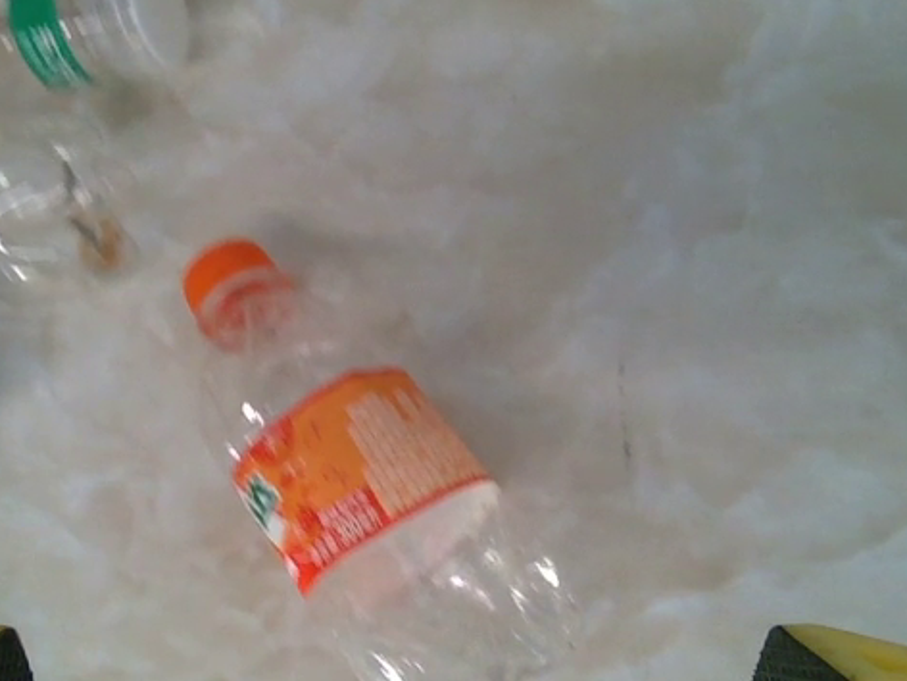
Along the horizontal axis of the image, is the orange cap @ (233, 254) left or right of the bottle @ (375, 504)?
Left

In the image, is the bottle @ (375, 504) down or up with respect to the orange cap @ (233, 254)?
Down

